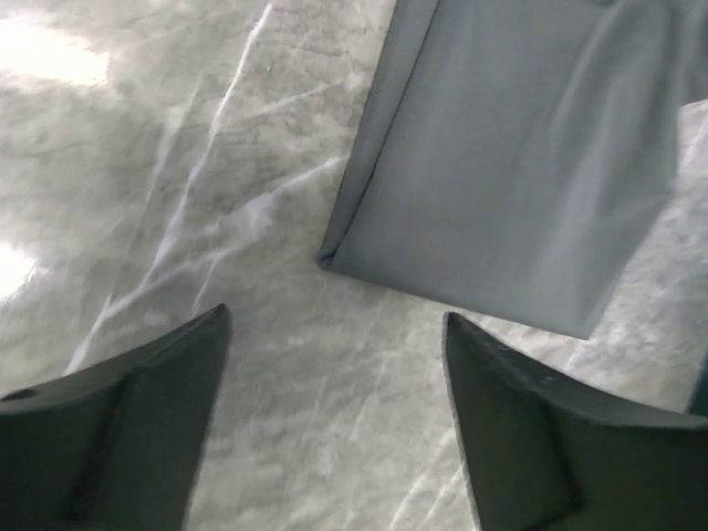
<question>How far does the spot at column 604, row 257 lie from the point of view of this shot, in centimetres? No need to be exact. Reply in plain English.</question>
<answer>The spot at column 604, row 257 has a depth from the camera of 30 cm.</answer>
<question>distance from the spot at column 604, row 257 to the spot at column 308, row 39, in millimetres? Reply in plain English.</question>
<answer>A string stretched from the spot at column 604, row 257 to the spot at column 308, row 39 would measure 245 mm.</answer>
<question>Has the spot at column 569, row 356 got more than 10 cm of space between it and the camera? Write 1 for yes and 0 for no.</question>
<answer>1</answer>
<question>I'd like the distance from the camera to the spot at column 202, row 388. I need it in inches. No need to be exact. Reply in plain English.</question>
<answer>The spot at column 202, row 388 is at a depth of 5 in.</answer>
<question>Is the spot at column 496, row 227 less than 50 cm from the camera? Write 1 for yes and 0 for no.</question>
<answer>1</answer>
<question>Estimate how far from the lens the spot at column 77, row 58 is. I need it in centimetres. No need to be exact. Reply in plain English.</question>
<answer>Along the camera's viewing axis, the spot at column 77, row 58 is 13 cm out.</answer>
